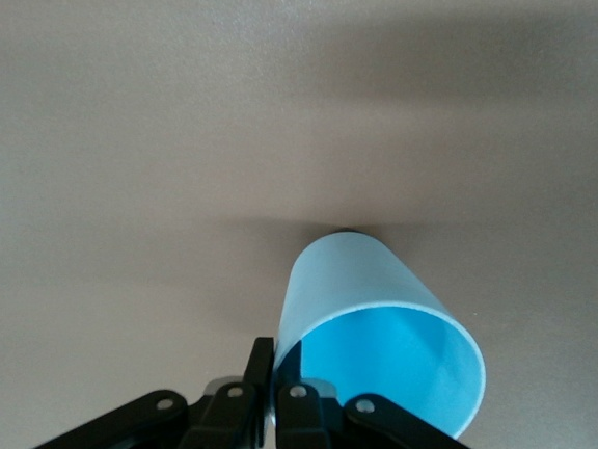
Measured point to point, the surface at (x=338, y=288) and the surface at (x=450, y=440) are 56 mm apart.
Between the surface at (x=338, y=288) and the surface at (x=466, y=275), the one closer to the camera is the surface at (x=338, y=288).
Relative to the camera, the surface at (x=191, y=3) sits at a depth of 177 mm.
